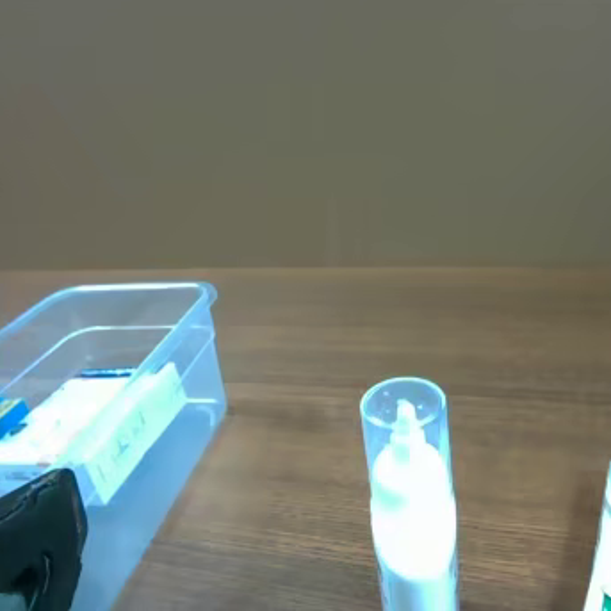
1. What's the horizontal offset of the bottle @ (403, 403) from the tool tip in this view (millimetres)? Answer in JSON. Count left as positive.
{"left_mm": -9}
2. From the wrist camera view, how far is the container @ (129, 328) from the fingertips (millimetres)? Answer in JSON.
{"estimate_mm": 371}
3. Please estimate how far the bottle @ (403, 403) lies ahead of the gripper tips along its pointing axis. In millimetres, please. Answer in JSON.
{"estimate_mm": 89}
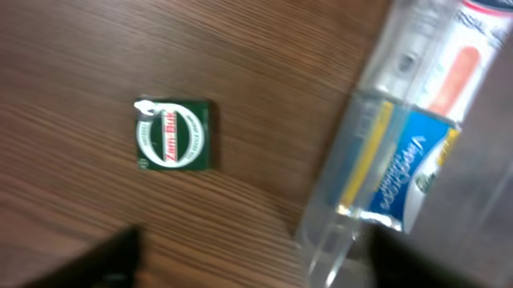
4. What's the horizontal offset of the green Zam-Buk box @ (171, 123) from the tool tip in this view (millimetres)? Answer in JSON. Positive means left.
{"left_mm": 71}
5. Please estimate how far the green Zam-Buk box @ (171, 123) lies ahead of the gripper tips along its pointing axis. In millimetres, please. Answer in JSON.
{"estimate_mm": 133}
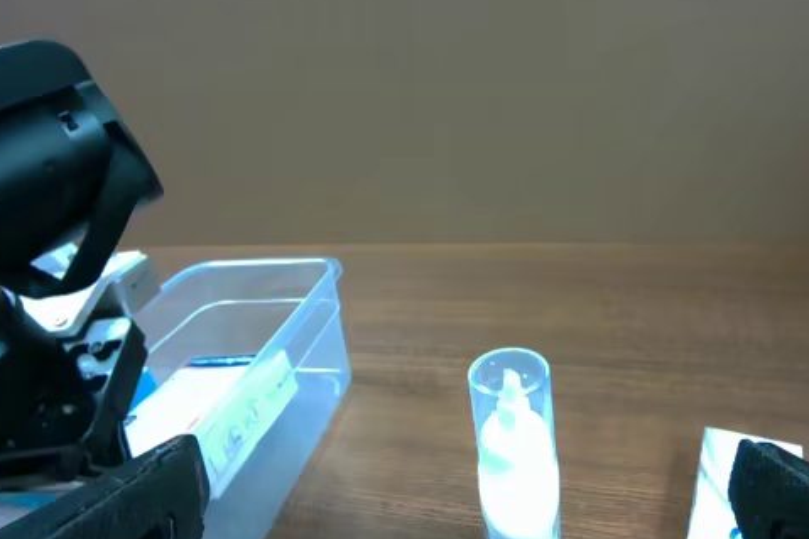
6. What's the horizontal offset of the bottle @ (509, 372) from the tool tip in this view (millimetres)? Answer in JSON. Positive means left.
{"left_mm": -8}
7. Please estimate how far the bottle @ (509, 372) lies ahead of the gripper tips along its pointing axis. In millimetres, please. Answer in JSON.
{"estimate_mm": 81}
